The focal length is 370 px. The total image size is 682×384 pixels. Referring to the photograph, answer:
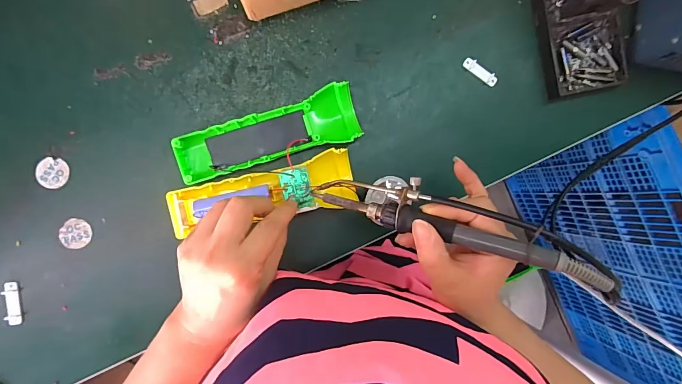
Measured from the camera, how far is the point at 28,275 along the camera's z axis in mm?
329

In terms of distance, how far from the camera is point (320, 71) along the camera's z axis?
1.144 feet

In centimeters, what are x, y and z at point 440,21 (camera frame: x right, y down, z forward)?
(9.6, -16.3, 35.6)

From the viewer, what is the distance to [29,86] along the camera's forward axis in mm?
323

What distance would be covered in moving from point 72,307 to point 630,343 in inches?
45.33

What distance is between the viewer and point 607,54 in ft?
1.188

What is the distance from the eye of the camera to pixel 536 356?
0.991ft

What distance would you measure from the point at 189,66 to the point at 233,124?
2.75 inches

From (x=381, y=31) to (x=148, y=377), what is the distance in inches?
13.75

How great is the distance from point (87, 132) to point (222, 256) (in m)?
0.196

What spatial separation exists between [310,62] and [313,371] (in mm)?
269

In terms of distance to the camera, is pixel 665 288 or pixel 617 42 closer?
pixel 617 42

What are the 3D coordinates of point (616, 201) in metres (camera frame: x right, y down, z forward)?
(0.556, 0.019, 0.748)

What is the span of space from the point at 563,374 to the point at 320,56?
34.7cm

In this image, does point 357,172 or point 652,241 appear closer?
point 357,172

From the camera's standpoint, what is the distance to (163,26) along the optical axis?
33.5 cm

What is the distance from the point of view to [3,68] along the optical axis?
32.0cm

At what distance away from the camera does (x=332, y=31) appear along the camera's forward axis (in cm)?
34.6

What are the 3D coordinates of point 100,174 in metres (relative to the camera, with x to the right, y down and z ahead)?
(-0.216, -0.016, 0.334)

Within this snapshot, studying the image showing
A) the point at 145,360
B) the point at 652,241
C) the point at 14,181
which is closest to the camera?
the point at 145,360

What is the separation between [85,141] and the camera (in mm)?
332

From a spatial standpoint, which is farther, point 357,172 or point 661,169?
point 661,169

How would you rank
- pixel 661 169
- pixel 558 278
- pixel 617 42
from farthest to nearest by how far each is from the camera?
pixel 558 278
pixel 661 169
pixel 617 42
